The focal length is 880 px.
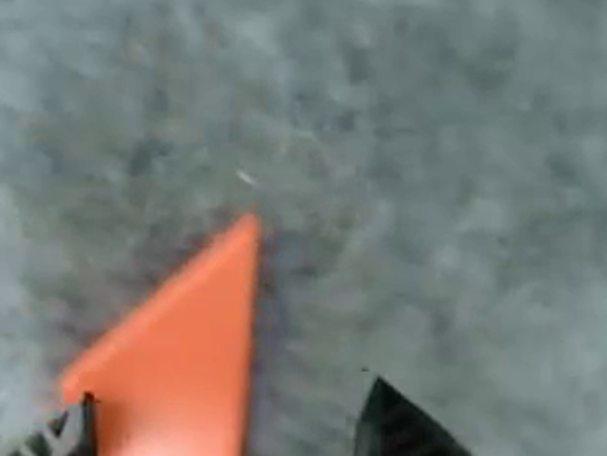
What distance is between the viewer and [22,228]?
0.362 feet

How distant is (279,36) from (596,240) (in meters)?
0.051

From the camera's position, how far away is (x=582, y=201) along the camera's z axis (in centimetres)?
12.3

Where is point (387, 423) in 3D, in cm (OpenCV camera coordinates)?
(1.1, 2.5, 11.5)

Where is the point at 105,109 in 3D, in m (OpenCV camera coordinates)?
(-0.024, -0.015, 0.108)

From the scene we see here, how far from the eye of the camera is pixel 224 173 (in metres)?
0.113

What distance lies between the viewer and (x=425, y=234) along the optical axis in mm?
120

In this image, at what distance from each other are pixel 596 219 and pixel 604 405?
0.028 m

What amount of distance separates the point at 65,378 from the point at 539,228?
6.6cm

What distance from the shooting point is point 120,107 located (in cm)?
10.8

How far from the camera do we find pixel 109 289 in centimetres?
11.4

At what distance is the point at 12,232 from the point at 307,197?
0.125 ft

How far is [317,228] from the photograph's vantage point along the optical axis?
4.62 inches

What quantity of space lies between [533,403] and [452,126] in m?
0.042

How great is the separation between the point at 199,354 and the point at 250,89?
0.110 ft

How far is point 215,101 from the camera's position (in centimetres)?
11.1

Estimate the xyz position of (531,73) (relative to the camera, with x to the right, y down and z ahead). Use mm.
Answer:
(28, -19, 117)

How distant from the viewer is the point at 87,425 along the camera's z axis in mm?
110
